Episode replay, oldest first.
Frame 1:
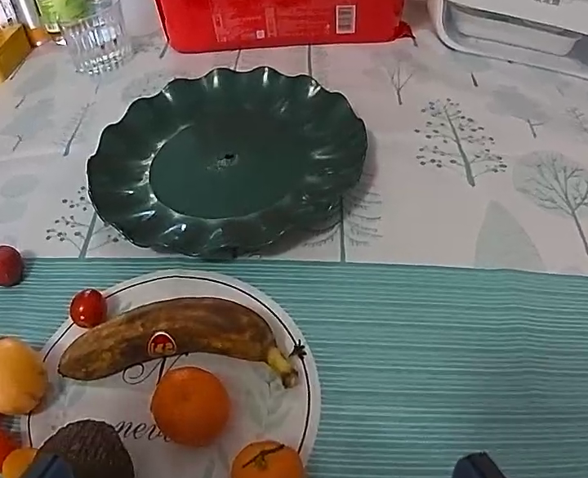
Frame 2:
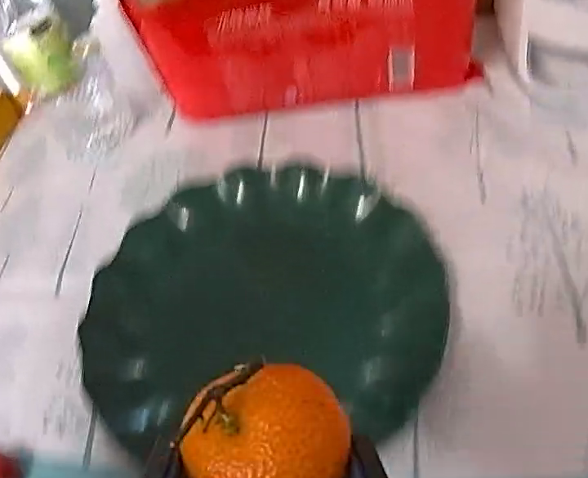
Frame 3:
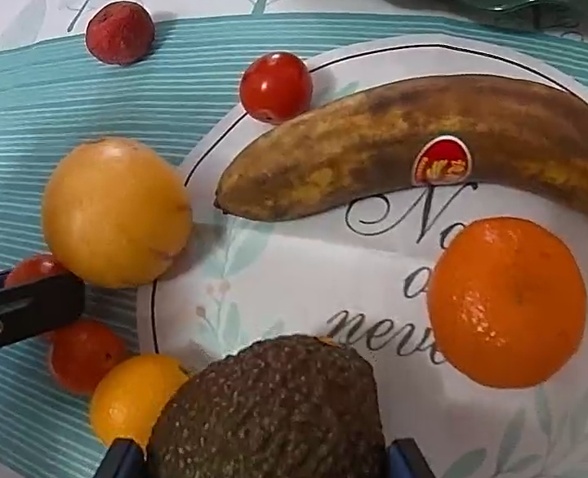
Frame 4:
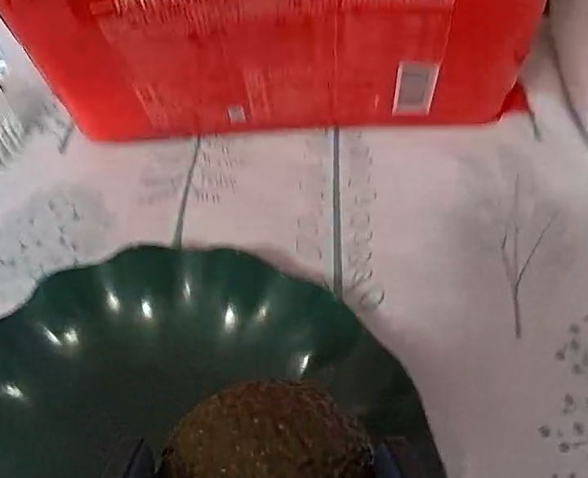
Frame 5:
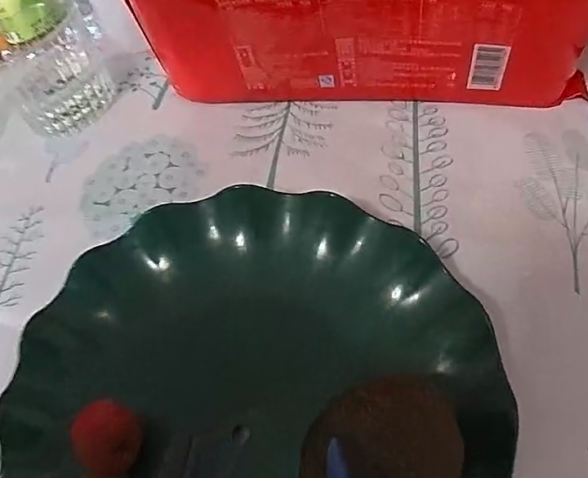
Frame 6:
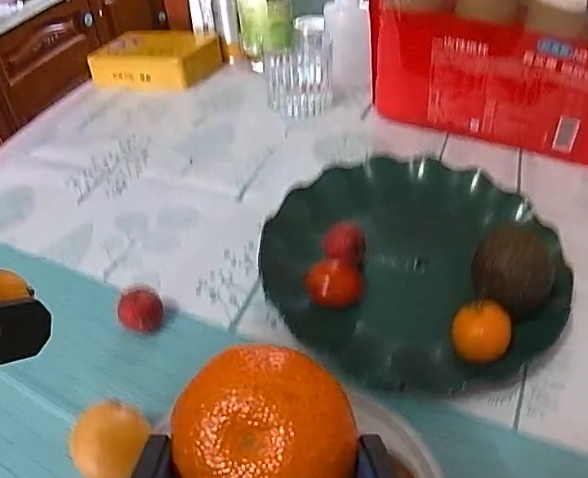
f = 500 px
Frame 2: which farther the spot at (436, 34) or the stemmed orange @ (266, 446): spot at (436, 34)
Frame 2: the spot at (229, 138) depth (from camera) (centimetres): 44.8
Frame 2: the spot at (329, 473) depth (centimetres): 9.8
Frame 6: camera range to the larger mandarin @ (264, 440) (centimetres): 9.9
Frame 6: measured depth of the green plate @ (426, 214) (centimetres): 41.8
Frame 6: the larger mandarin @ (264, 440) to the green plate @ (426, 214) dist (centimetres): 34.7
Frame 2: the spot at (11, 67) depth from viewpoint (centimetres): 53.6
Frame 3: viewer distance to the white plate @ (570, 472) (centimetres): 12.2
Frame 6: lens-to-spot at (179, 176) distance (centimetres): 49.5
